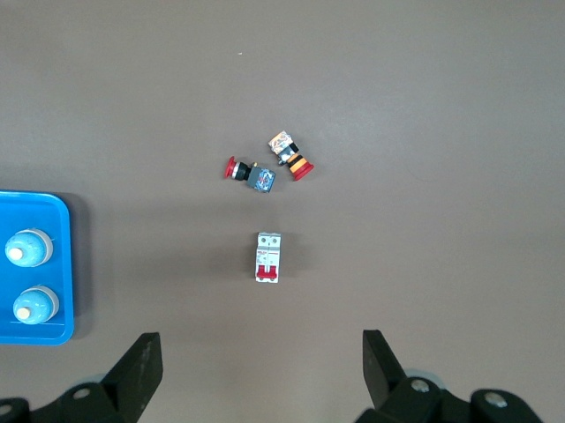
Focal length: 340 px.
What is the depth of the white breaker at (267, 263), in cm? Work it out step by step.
Physical span ≈ 7.6 cm
Edge pixels: (266, 281), (269, 233)
Apparent span = sqrt((269 - 266)^2 + (281 - 233)^2) = 48 px
Depth = focal length * physical span / apparent span = 340 * 7.6 / 48 = 53.8 cm
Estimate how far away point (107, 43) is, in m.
0.53
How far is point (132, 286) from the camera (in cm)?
59.8
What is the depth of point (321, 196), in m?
0.58
